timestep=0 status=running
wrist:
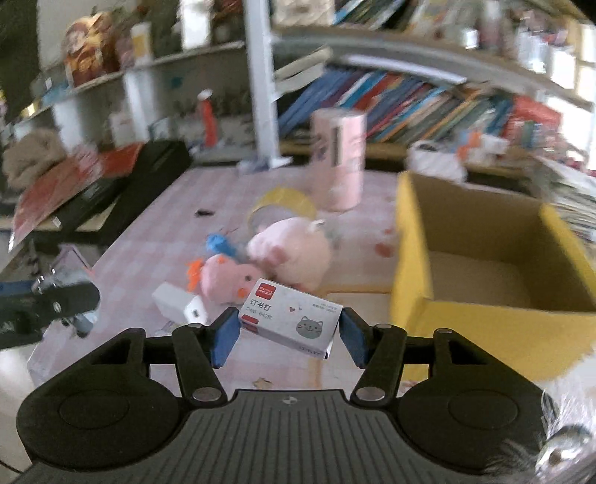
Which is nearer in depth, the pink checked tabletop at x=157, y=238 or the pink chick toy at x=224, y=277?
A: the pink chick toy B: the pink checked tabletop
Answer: A
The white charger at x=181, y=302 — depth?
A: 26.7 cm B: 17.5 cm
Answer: A
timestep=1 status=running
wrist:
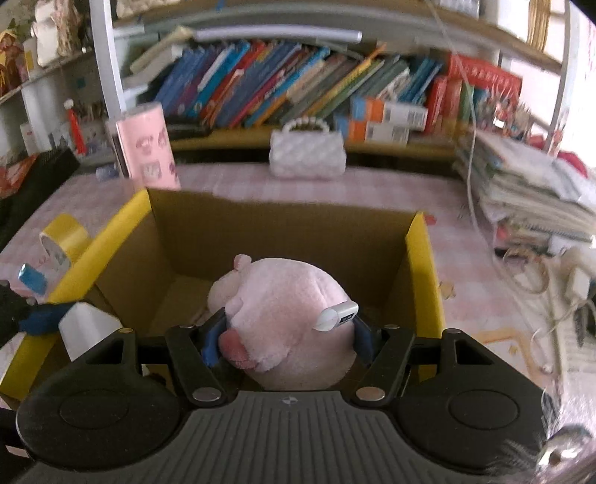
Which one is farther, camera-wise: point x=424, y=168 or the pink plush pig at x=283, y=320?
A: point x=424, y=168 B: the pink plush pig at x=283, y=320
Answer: A
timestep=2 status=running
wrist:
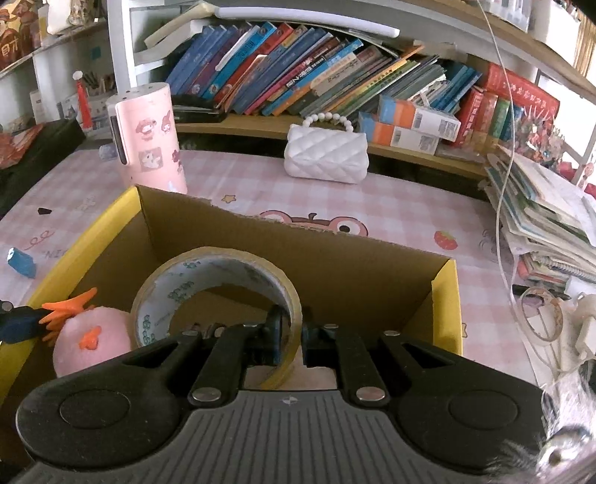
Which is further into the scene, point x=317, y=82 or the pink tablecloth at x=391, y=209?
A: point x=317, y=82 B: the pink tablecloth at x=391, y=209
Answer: A
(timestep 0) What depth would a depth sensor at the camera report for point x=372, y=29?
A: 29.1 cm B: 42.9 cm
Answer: B
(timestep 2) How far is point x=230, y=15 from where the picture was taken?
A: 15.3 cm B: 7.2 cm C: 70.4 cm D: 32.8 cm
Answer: D
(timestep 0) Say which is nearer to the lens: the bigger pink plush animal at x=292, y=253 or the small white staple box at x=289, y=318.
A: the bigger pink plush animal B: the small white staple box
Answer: B
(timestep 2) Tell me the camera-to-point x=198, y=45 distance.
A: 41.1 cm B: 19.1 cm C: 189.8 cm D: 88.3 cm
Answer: A
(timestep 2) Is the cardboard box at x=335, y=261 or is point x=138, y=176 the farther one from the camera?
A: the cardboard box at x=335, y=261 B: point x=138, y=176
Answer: B
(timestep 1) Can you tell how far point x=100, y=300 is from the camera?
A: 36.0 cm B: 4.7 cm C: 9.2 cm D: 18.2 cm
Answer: D
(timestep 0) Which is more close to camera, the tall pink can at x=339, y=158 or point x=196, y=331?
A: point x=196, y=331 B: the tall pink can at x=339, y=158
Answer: A
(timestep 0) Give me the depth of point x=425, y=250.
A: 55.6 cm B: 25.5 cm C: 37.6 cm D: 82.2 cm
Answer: C
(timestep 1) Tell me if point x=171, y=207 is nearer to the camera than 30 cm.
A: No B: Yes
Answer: B
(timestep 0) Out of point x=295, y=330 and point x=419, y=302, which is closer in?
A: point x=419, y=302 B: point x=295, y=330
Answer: B
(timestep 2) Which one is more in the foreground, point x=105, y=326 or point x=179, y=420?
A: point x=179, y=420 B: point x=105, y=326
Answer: A
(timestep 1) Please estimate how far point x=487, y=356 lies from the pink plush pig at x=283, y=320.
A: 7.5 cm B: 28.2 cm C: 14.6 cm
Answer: A
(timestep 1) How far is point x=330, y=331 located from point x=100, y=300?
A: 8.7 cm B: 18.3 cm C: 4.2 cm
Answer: B
